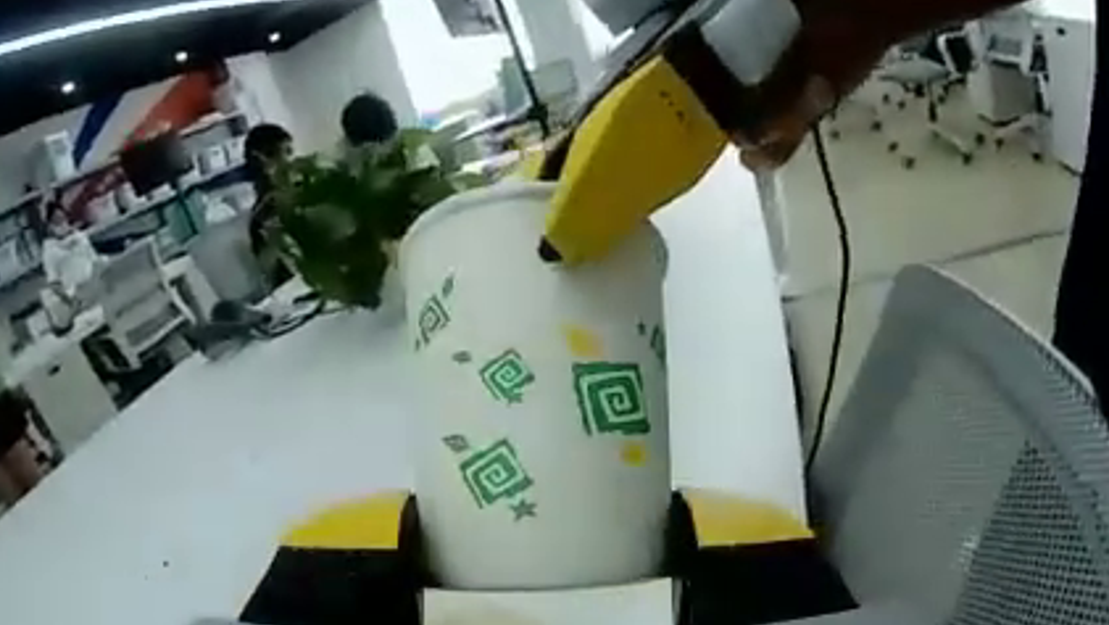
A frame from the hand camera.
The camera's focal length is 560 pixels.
For a two-finger grasp, how wide is the paper cup near (538, 359)?
4.9cm
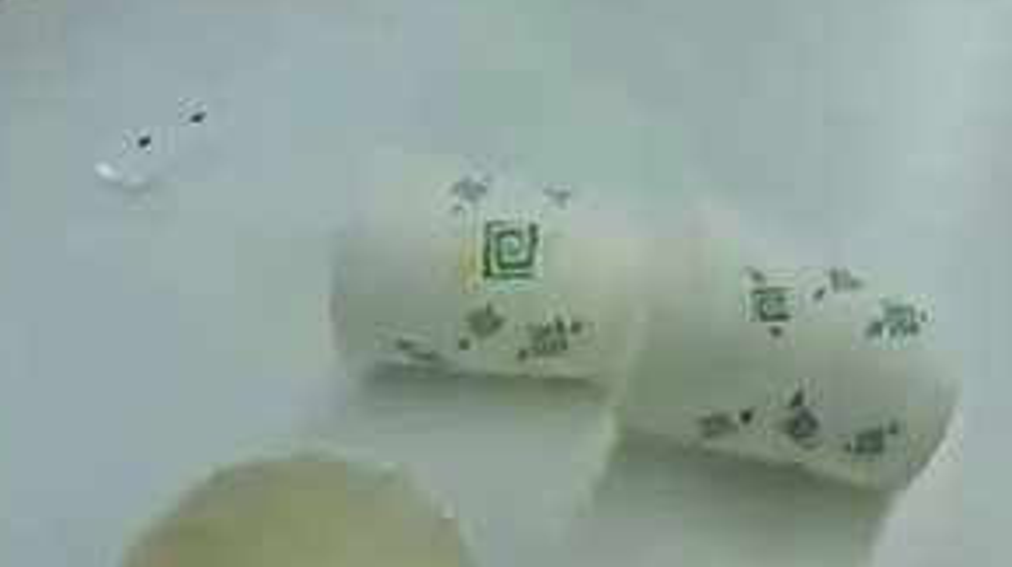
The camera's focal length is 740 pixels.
For a two-finger grasp, how wide is the white paper cup near (775, 355)?
5.2cm
